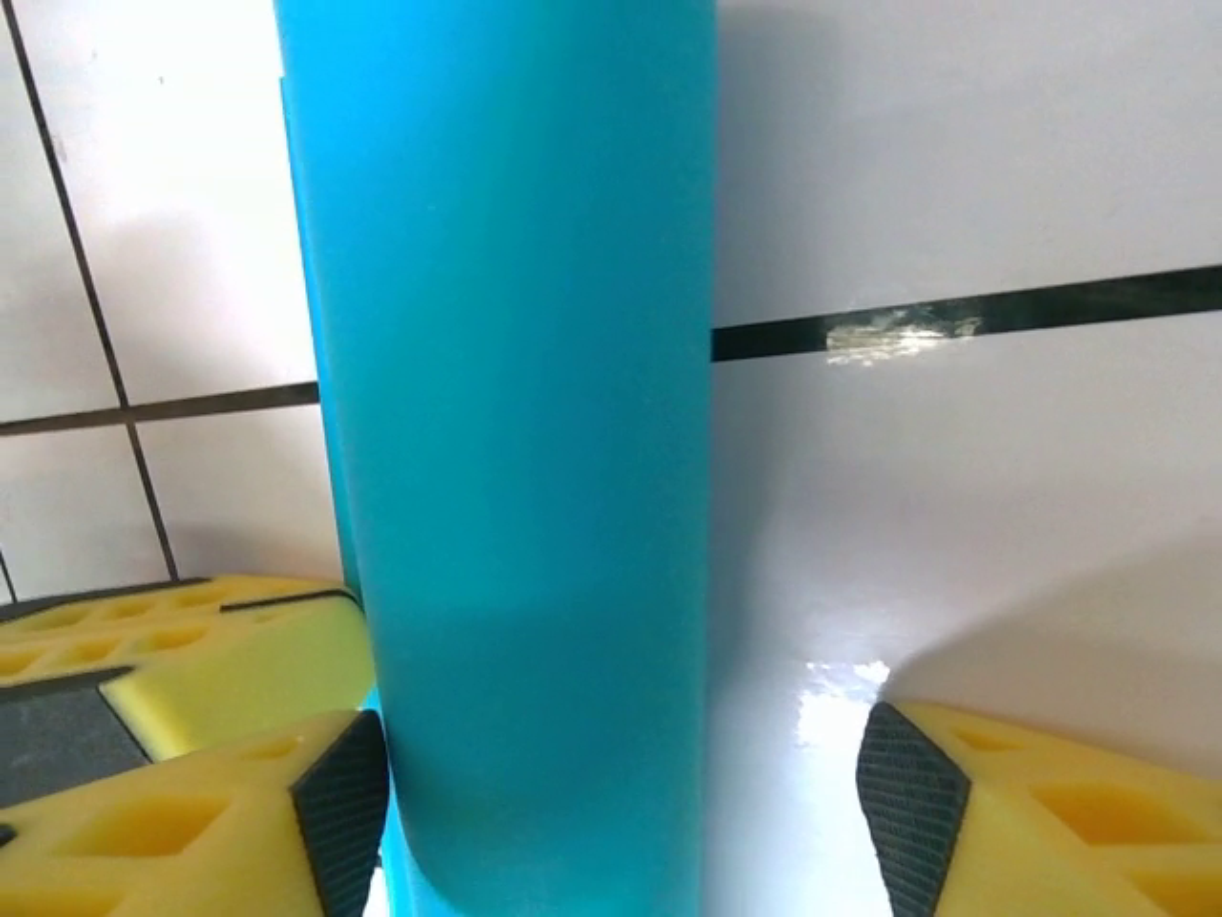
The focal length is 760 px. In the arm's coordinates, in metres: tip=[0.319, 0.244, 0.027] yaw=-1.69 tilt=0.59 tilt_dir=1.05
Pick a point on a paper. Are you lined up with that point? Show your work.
Paper: pixel (506, 421)
Going straight down, the gripper lands at: (627, 745)
Error right in the image ~ 0.003 m
Error up in the image ~ 0.045 m
Image right, in the arm's axes = (cos(yaw), sin(yaw)) = (cos(-1.69), sin(-1.69)) = (-0.119, -0.993)
Image up, in the arm's axes = (-sin(yaw), cos(yaw)) = (0.993, -0.119)
Move = error right * image right + error up * image up = 0.003 * (-0.119, -0.993) + 0.045 * (0.993, -0.119) = (0.044, -0.008) m
Target = tip + move = (0.319, 0.244) + (0.044, -0.008) = (0.363, 0.236) m
Distance to move = sqrt(0.044**2 + (-0.008)**2) = 0.045 m
Lined up (within 0.02 m)? 0.045 >= 0.02, so no
